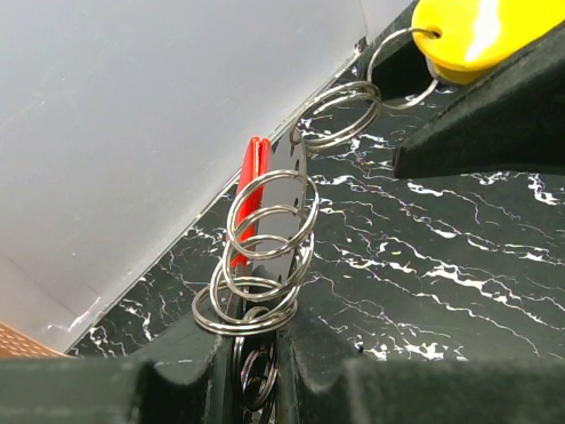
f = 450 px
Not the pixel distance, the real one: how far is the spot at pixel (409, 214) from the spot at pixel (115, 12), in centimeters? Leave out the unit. 47.7
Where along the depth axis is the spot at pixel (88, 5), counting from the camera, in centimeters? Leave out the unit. 57.0
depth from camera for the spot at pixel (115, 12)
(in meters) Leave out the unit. 0.595
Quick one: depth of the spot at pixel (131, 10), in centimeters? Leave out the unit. 60.9
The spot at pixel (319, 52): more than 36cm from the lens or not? yes
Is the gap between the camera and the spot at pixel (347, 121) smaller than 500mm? no
